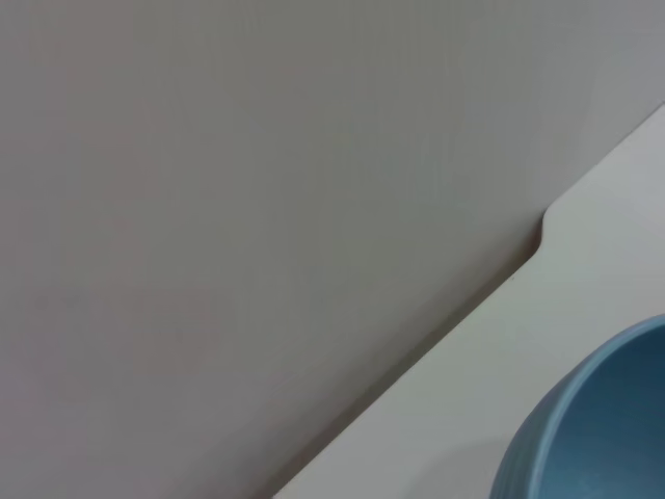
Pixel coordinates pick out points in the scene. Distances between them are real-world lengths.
Kindly provide the distance between pixel x=60, y=370 and pixel x=448, y=341. No need to be exact.
27 cm

Kindly provide the distance between pixel x=269, y=303 and pixel x=591, y=159. No need to be exact.
34 cm

Kindly provide the distance between pixel x=237, y=184 and pixel x=386, y=156. No need to be exact.
10 cm

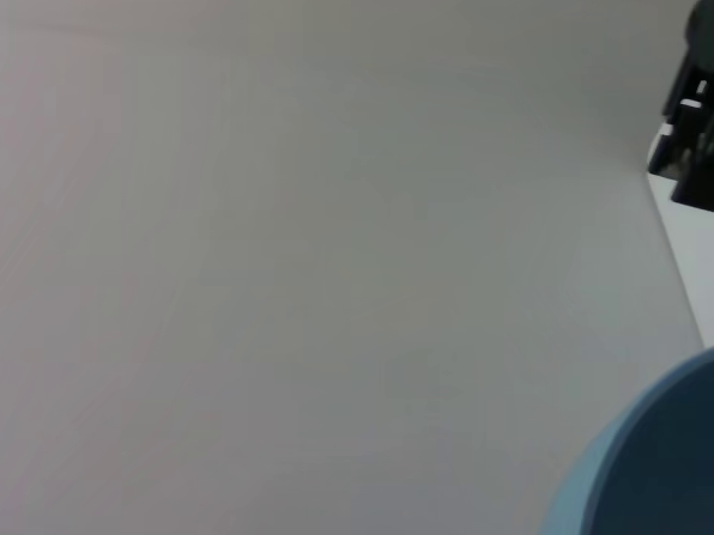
Kindly provide the distance between pixel x=286, y=493 and pixel x=11, y=269. No need to be exact.
26 cm

Kindly provide the distance between pixel x=298, y=399 and pixel x=454, y=523. No need to be exact.
13 cm

Kindly provide the distance between pixel x=285, y=50 and pixel x=321, y=50. No need to be exact.
4 cm

